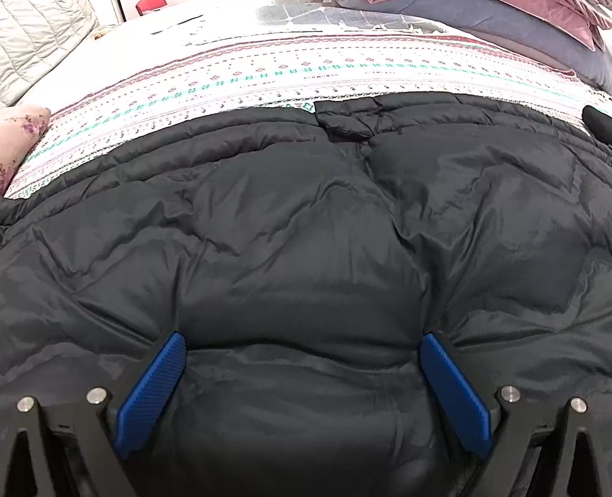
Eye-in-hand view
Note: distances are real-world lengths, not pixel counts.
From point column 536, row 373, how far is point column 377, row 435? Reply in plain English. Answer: Best guess: 0.071 m.
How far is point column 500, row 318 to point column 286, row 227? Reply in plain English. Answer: I get 0.097 m.
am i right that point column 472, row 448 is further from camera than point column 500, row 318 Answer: No
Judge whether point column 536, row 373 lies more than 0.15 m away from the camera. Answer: No
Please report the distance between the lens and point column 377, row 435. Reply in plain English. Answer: Somewhere near 0.083 m.
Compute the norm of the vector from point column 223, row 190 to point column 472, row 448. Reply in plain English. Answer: approx 0.138 m
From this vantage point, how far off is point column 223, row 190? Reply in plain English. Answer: The camera is 0.129 m from point column 223, row 190.
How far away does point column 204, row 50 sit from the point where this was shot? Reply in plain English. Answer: Close to 0.359 m.
